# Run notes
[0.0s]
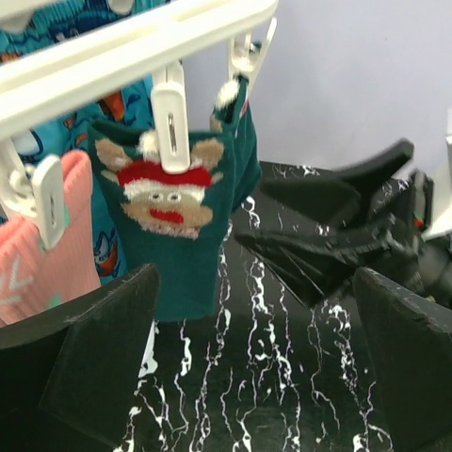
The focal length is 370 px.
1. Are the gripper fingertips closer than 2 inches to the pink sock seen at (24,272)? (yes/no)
No.
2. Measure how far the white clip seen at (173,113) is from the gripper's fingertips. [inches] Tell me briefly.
3.4 inches, roughly.
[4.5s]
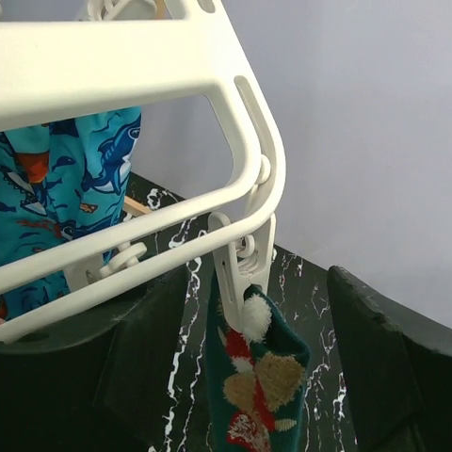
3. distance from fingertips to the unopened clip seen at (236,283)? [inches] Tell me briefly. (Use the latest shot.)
Roughly 0.4 inches.
